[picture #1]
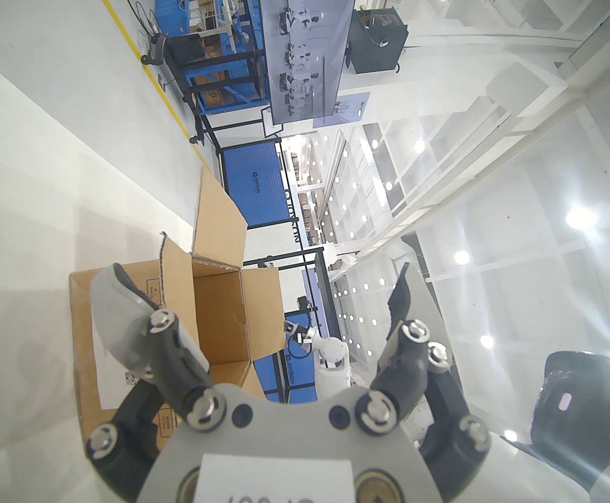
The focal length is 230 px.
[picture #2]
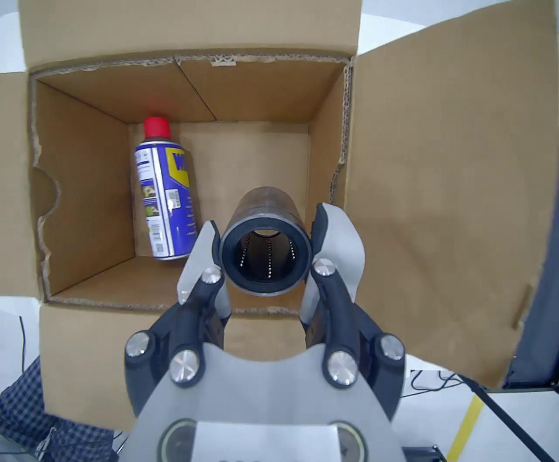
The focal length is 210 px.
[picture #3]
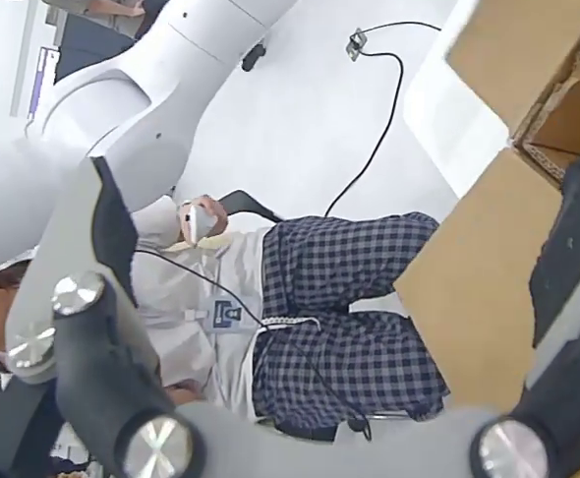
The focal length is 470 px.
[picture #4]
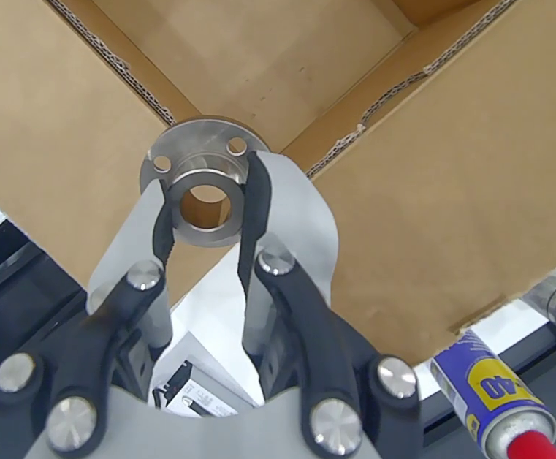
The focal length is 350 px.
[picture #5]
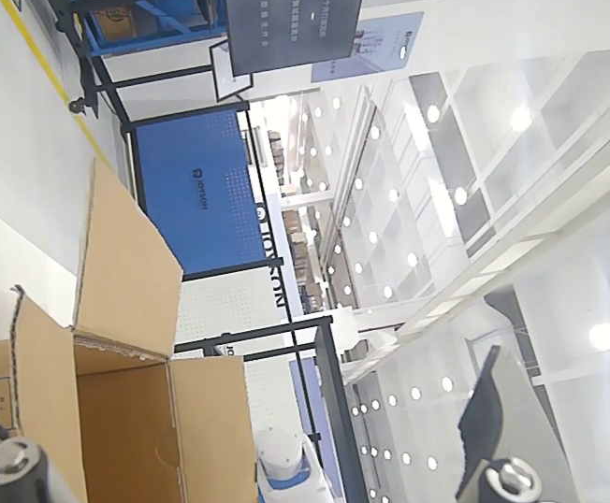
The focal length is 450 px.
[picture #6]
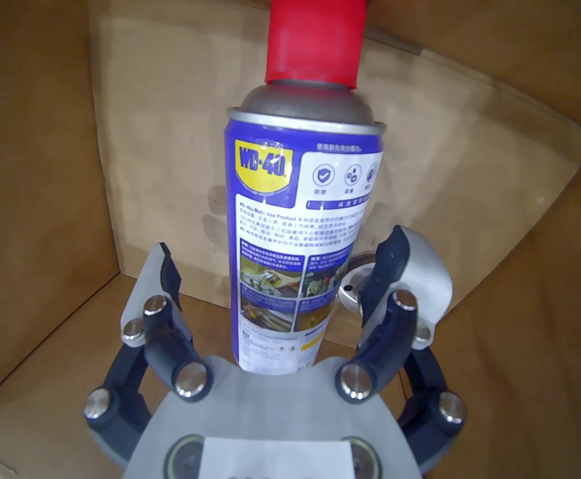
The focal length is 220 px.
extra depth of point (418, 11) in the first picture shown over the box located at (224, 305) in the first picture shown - 2.31 metres.
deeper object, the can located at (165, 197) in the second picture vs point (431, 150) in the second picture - The can located at (165, 197) in the second picture.
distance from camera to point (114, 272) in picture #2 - 0.28 metres.
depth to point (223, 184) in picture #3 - 3.09 metres.
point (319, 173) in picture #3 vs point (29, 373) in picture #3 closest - Point (29, 373) in picture #3.
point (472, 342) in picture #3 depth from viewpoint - 0.26 metres.
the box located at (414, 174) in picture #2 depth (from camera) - 0.14 metres.
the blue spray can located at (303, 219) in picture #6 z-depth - 0.07 metres.
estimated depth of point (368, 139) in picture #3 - 1.75 metres.
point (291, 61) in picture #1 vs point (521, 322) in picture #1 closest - Point (291, 61) in picture #1.
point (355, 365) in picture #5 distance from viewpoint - 6.12 metres.
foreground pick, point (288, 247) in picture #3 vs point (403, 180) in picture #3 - Point (288, 247) in picture #3.
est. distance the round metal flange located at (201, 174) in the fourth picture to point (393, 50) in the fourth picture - 0.32 metres.
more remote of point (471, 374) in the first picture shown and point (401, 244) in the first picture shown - Point (401, 244) in the first picture shown.
